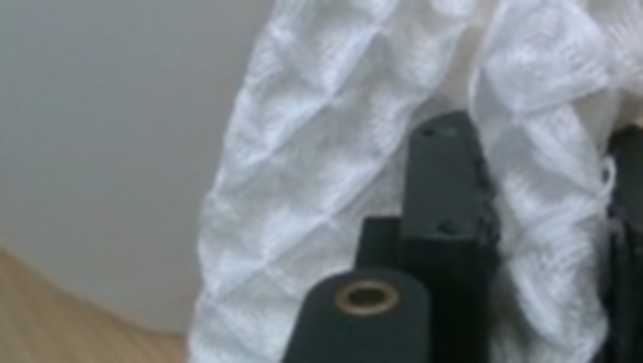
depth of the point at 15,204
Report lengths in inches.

6 inches

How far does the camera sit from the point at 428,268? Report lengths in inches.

3 inches

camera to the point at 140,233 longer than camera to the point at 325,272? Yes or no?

yes

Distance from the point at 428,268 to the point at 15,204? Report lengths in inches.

4 inches

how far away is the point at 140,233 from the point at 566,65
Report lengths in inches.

4 inches

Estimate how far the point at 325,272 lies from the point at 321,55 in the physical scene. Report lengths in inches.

1 inch

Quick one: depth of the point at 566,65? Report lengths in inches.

3 inches

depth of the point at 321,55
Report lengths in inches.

4 inches

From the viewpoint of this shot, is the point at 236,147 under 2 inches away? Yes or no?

no

